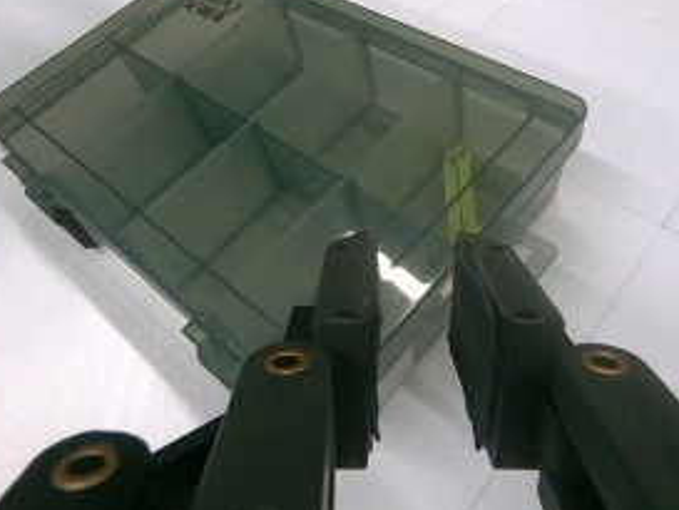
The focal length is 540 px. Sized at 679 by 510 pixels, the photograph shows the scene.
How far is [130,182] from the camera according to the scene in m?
0.236

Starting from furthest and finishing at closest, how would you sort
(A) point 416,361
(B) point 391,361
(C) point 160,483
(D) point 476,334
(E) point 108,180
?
(E) point 108,180 → (A) point 416,361 → (B) point 391,361 → (D) point 476,334 → (C) point 160,483

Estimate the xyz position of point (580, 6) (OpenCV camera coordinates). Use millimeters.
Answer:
(121, -124, 264)

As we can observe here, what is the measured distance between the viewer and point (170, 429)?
0.631ft

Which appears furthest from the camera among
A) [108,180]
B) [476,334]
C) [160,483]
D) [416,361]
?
[108,180]

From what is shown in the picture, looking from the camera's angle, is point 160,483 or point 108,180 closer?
point 160,483

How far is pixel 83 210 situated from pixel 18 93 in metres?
0.078

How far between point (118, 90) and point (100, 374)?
123 mm

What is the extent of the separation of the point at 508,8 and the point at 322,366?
26.3 cm

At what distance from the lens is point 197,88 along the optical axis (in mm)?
222

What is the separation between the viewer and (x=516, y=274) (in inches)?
3.46

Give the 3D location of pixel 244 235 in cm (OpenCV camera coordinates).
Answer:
(-3.9, -0.8, 22.7)

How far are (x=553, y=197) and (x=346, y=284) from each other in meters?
0.150

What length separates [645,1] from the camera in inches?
10.12

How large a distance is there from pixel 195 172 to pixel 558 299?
0.448ft

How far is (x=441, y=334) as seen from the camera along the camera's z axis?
0.189 metres

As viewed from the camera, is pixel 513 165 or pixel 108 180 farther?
pixel 108 180

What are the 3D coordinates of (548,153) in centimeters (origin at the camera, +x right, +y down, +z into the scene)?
(6.6, -3.2, 16.8)

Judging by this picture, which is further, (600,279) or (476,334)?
(600,279)

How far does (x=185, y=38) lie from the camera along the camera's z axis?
0.799ft

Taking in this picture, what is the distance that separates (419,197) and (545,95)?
6.2 centimetres

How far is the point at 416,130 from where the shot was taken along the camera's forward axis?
19.7 centimetres

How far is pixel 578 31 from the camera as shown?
0.255 m
